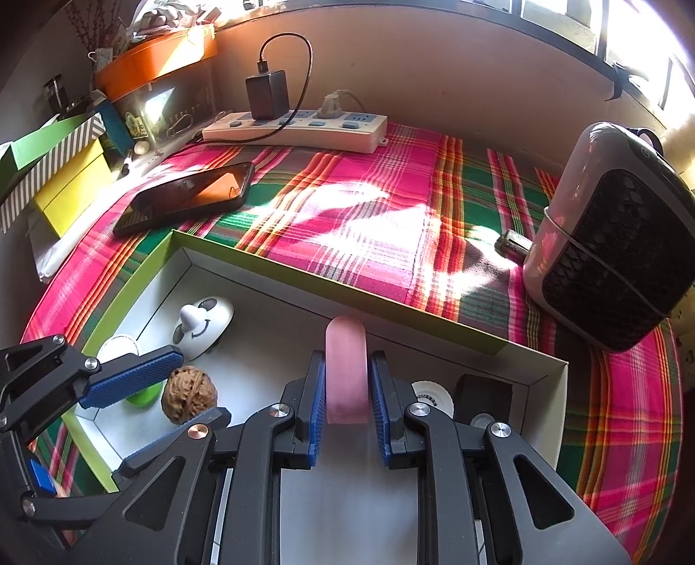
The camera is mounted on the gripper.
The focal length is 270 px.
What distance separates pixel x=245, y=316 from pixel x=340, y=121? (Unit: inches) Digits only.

9.9

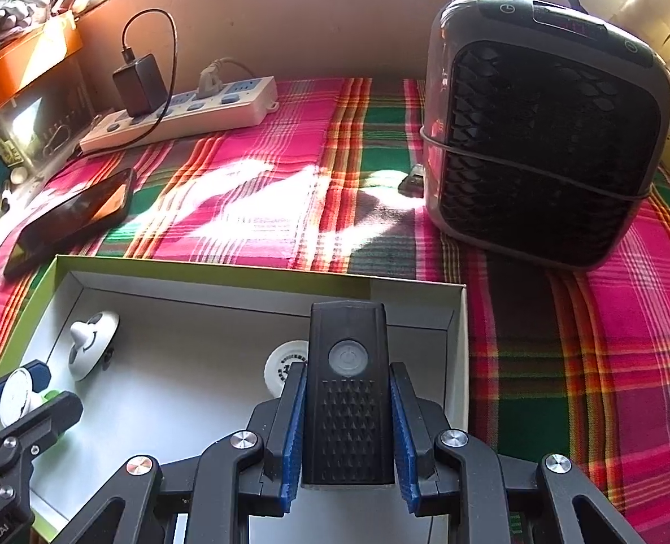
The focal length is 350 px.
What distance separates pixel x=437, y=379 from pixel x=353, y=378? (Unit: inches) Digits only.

2.1

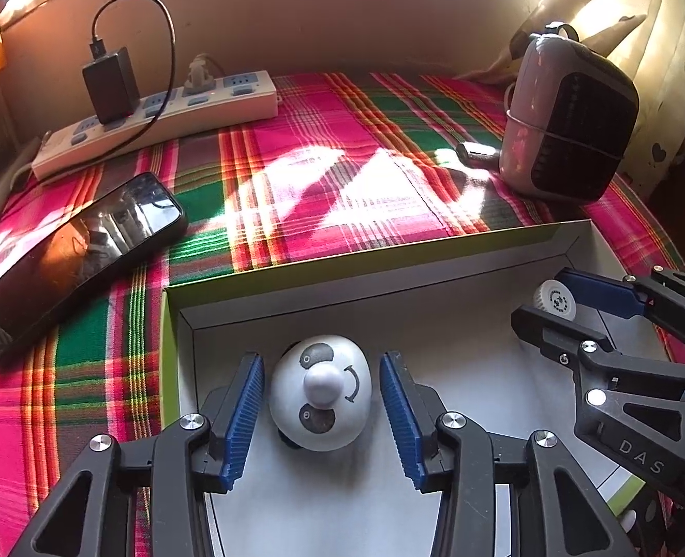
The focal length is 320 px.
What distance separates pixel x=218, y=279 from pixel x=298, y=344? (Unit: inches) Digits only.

1.6

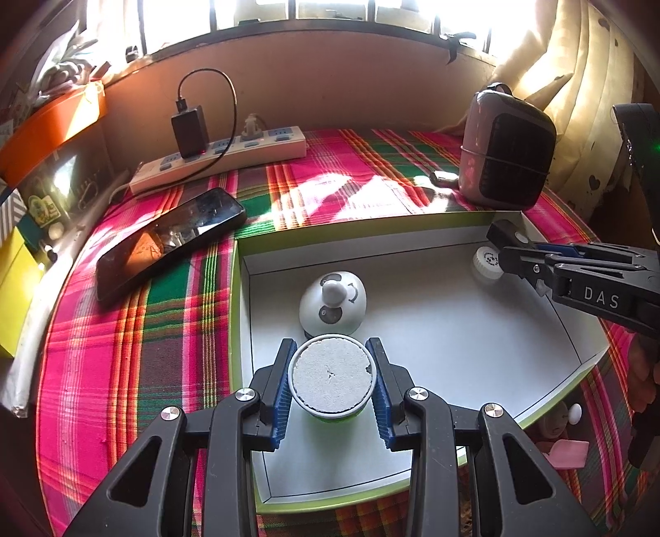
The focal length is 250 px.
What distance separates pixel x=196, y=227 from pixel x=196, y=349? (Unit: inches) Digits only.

4.4

